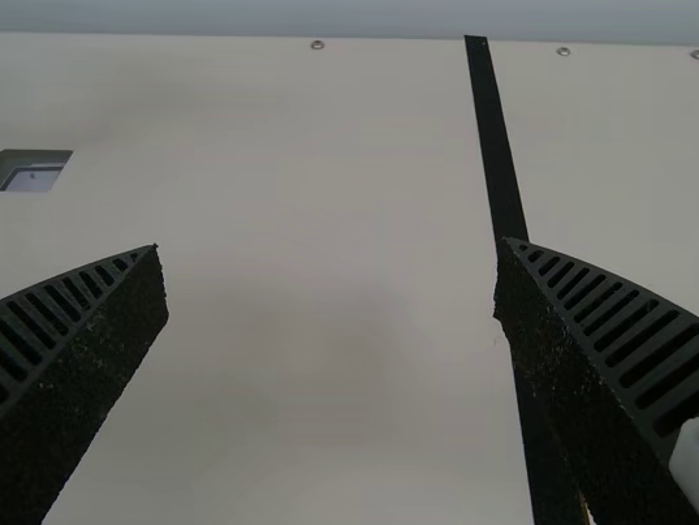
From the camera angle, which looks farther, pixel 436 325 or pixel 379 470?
pixel 436 325

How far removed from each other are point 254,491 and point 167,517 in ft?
0.147

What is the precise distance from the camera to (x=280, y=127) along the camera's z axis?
45.4 centimetres

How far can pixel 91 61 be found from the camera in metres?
0.520

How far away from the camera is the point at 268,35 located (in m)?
0.599

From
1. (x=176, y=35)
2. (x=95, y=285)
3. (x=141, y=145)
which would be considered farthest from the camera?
(x=176, y=35)

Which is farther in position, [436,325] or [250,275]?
[250,275]

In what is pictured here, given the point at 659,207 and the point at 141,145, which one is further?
the point at 141,145

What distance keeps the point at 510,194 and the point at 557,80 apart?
17.6cm

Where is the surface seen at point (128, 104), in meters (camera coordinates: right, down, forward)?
(-0.205, -0.146, 0.477)

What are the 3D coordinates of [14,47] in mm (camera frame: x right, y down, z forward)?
(-351, -225, 539)

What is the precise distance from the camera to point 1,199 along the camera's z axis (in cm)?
39.9

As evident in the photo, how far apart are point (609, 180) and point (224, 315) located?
0.320 metres

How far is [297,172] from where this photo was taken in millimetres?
417

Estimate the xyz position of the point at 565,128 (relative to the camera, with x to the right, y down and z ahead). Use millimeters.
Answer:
(193, -120, 451)

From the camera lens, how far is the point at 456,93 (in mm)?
482

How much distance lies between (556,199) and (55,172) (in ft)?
1.332

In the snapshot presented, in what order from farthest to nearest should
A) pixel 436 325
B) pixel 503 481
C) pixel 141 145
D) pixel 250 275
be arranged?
pixel 141 145
pixel 250 275
pixel 436 325
pixel 503 481

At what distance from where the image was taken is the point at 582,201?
39.6cm

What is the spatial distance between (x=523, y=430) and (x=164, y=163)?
338 millimetres

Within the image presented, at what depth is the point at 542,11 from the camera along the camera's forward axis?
1.843ft

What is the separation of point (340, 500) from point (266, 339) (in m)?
0.107

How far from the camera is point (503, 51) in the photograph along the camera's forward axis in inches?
20.68
